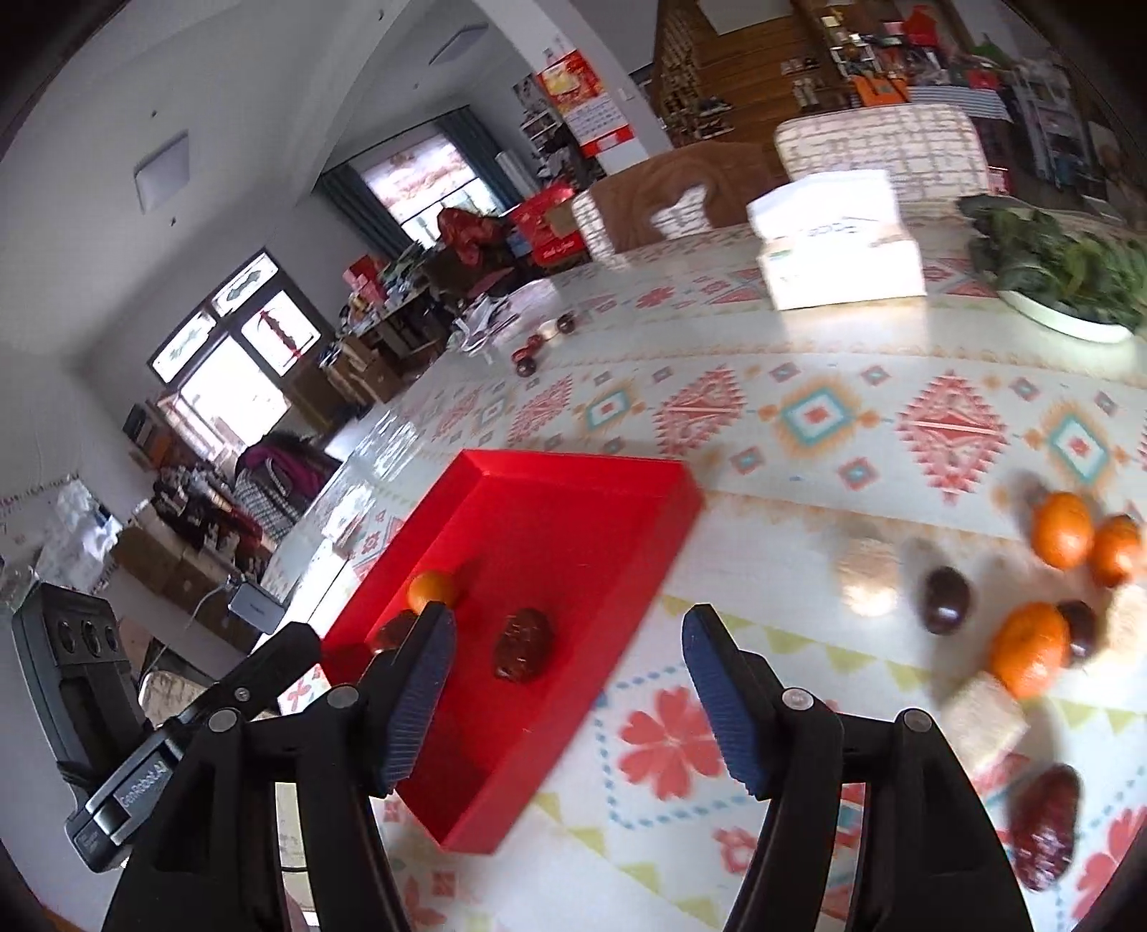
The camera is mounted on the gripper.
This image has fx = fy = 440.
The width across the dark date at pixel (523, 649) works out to 2.8 centimeters.
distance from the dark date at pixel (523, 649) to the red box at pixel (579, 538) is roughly 8.7 centimeters
